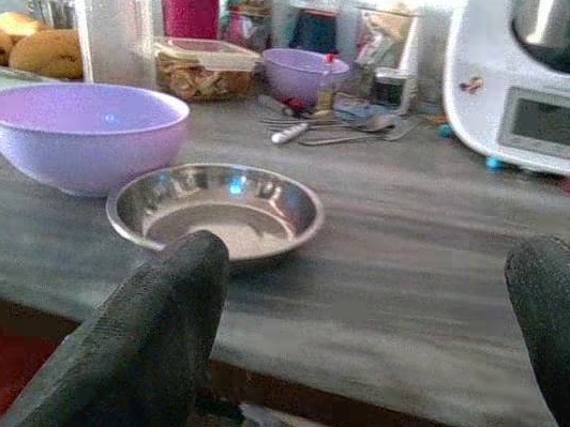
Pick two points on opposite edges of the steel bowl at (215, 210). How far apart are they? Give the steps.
Physical size ≈ 13.6 cm
Edge pixels: (121, 188), (314, 234)
Size in pixels = √((314 − 121)² + (234 − 188)²) = 198 px
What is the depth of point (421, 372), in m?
0.22
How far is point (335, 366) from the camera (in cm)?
22.0
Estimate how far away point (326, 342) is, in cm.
23.3
